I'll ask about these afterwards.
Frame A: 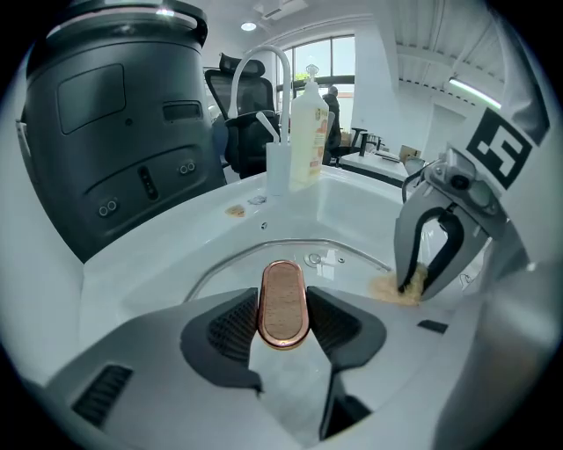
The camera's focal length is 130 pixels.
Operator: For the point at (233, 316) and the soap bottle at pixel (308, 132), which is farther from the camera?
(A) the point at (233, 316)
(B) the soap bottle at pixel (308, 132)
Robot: B
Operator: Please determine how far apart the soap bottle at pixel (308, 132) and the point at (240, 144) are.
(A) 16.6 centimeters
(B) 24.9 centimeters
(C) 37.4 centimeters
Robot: C
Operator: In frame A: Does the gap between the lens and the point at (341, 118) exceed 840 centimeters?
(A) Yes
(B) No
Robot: B
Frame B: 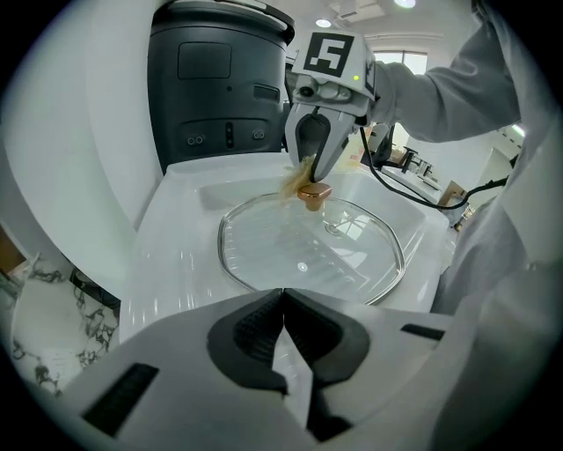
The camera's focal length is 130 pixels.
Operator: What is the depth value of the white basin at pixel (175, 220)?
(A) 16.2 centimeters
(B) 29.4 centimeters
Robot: A
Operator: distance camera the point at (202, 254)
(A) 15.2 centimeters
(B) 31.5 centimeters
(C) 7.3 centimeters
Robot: A
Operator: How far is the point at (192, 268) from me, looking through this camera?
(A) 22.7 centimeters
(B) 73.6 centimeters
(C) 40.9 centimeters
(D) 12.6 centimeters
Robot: D
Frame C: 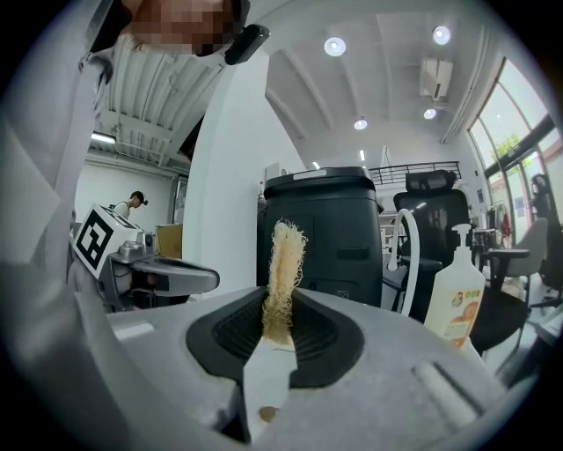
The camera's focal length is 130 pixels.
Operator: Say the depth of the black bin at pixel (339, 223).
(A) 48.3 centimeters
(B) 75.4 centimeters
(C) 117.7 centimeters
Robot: A
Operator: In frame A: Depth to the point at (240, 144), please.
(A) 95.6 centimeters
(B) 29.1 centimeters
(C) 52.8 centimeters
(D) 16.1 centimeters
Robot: C
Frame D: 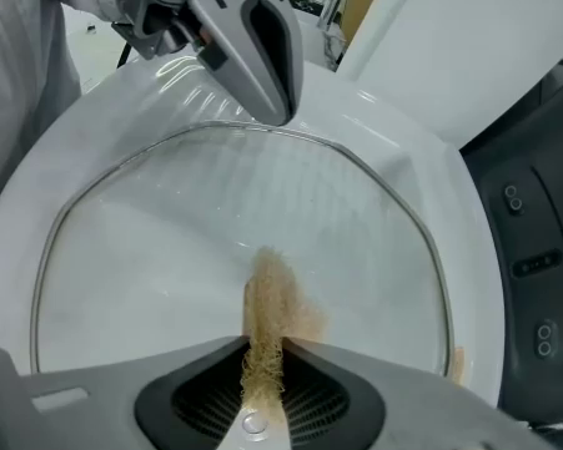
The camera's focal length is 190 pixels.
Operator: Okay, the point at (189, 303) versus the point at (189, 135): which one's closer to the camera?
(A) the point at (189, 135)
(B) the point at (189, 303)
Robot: B
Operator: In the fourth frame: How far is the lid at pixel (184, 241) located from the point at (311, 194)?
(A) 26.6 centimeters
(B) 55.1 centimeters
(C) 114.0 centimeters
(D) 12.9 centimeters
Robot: D
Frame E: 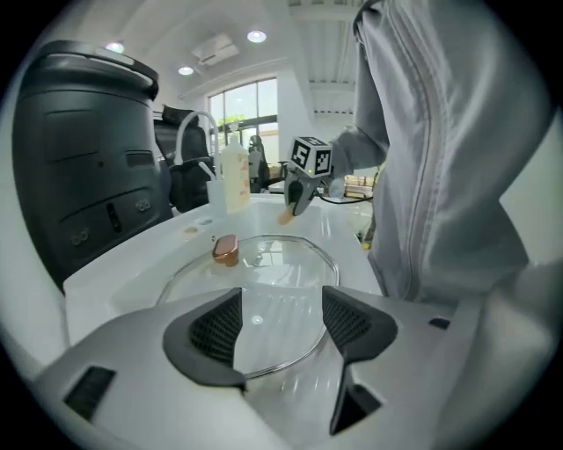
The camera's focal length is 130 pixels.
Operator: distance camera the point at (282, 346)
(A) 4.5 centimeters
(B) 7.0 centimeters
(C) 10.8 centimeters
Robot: C
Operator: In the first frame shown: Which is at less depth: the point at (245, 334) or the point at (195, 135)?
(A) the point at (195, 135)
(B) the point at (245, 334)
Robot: B
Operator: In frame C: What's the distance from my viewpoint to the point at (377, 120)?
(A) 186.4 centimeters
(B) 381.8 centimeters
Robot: B
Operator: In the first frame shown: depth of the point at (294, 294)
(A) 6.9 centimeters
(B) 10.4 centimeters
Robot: B
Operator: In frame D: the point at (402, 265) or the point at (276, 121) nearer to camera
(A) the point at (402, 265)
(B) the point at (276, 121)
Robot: B
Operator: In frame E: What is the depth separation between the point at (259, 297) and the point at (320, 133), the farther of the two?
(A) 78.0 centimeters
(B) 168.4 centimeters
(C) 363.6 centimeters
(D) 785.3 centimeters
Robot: C
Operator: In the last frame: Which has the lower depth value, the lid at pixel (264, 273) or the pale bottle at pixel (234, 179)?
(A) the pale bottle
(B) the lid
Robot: B
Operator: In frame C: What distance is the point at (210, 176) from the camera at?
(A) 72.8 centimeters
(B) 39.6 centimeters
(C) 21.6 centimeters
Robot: B
